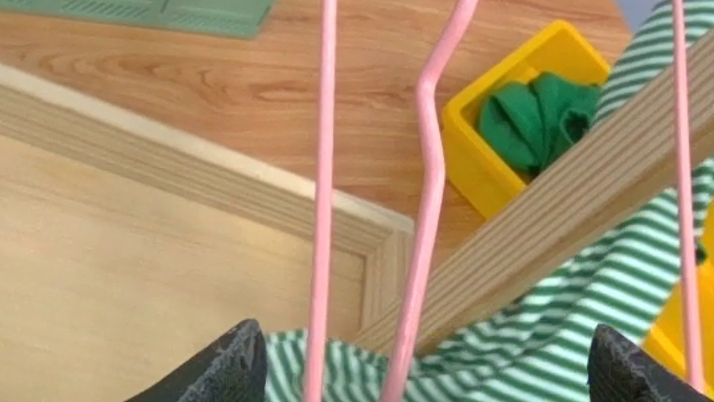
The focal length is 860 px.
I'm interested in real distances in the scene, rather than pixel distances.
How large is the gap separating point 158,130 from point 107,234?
0.073m

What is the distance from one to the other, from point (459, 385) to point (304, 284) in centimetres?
19.3

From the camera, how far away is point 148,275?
55.6cm

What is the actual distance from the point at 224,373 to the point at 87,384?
41.3 cm

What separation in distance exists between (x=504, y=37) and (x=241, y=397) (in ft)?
2.690

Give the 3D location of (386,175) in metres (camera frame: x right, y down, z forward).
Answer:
(0.026, -0.021, 0.713)

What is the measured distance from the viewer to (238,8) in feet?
2.232

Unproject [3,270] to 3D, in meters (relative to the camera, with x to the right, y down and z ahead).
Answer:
(-0.203, 0.041, 0.513)

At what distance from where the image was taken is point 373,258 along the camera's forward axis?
63.4 cm

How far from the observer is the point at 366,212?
24.11 inches

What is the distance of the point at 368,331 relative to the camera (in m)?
0.554

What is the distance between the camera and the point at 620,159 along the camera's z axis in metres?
0.375

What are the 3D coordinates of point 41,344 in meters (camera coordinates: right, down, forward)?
(-0.178, 0.082, 0.500)

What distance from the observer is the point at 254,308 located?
0.580 m

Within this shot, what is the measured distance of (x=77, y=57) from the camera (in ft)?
2.049

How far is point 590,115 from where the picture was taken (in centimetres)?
76.3

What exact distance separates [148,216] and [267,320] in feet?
0.341
